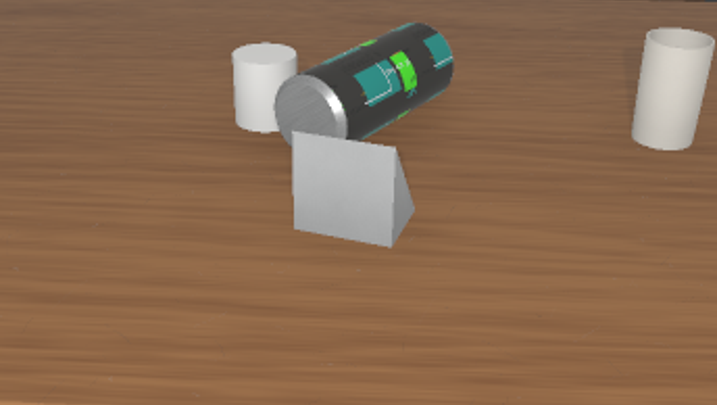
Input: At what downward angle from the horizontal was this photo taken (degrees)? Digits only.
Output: 28
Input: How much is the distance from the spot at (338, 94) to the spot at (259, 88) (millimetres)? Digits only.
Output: 71
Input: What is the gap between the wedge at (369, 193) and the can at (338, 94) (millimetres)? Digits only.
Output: 34
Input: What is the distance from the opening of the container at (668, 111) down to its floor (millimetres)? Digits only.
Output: 61
